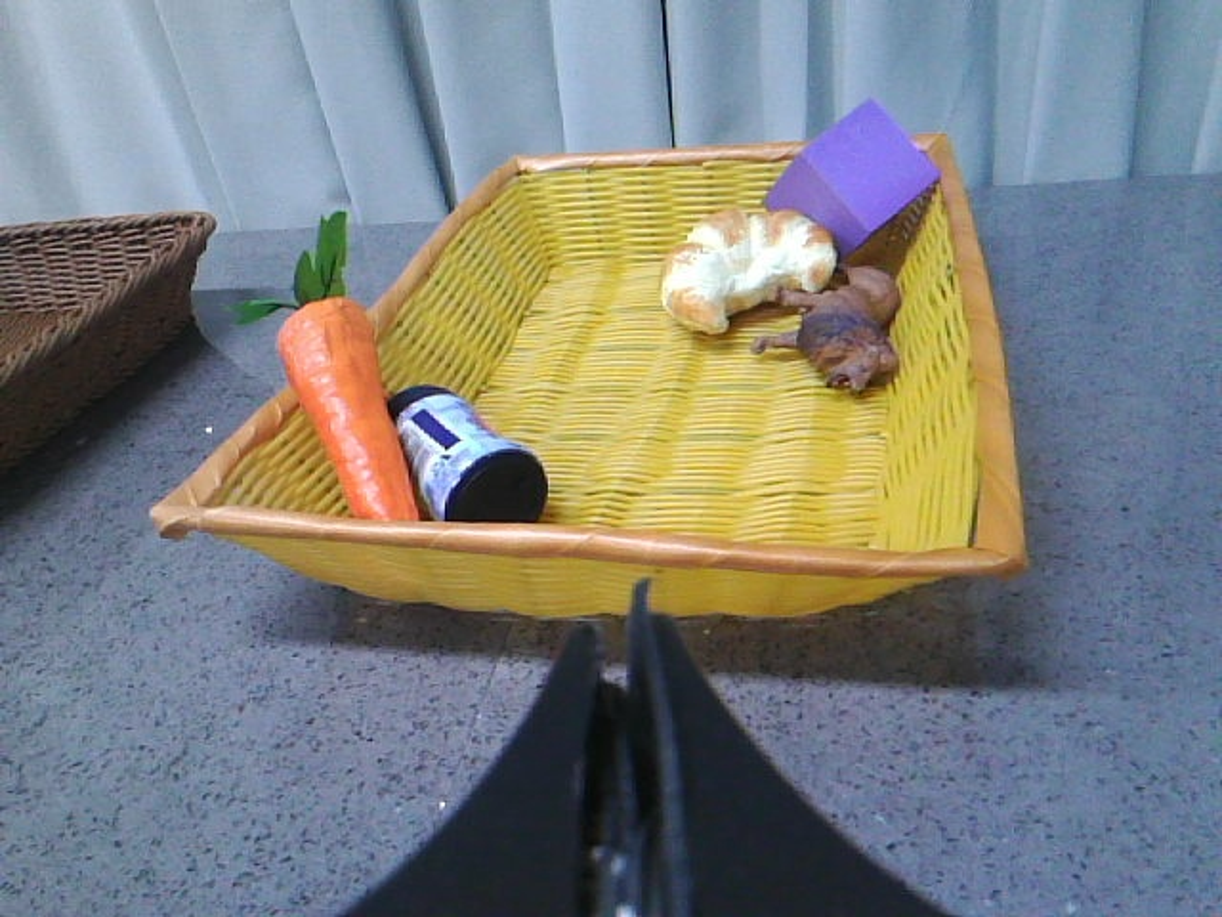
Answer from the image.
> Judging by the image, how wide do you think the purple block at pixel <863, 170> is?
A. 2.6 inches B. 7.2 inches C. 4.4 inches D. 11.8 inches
A.
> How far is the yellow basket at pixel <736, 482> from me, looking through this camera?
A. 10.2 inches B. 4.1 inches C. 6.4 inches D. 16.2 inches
D.
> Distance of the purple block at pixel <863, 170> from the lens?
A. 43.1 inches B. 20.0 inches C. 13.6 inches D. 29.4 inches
B.
